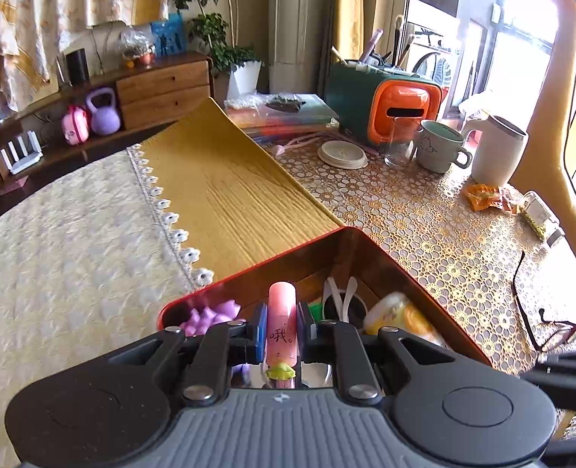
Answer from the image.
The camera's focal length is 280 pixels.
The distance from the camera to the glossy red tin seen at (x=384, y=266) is 9 in.
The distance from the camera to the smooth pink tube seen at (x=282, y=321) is 5 in.
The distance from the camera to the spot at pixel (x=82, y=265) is 10 in.
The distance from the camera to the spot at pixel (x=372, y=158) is 18 in.
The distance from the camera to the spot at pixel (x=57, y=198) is 14 in.
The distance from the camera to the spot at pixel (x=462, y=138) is 17 in.
